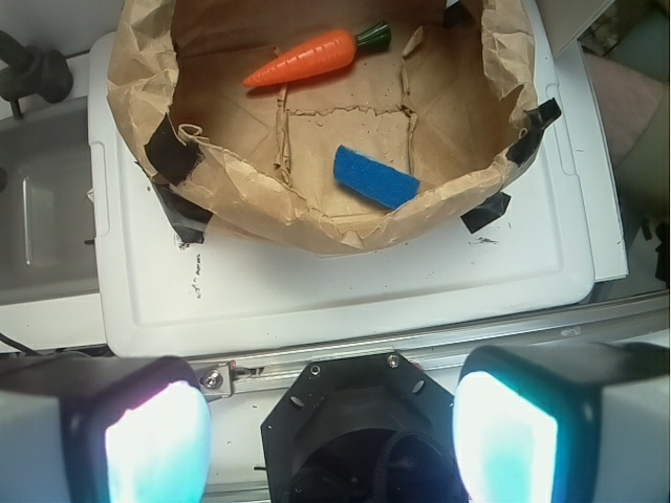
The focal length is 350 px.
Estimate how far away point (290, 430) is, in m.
0.258
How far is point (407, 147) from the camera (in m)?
0.289
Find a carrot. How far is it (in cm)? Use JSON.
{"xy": [309, 58], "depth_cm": 27.5}
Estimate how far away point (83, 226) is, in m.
0.317
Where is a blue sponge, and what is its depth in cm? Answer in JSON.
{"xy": [375, 176], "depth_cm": 26.9}
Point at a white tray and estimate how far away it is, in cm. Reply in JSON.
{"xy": [346, 299], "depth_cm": 28.2}
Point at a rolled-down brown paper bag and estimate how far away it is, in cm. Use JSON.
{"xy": [253, 199], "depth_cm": 16.6}
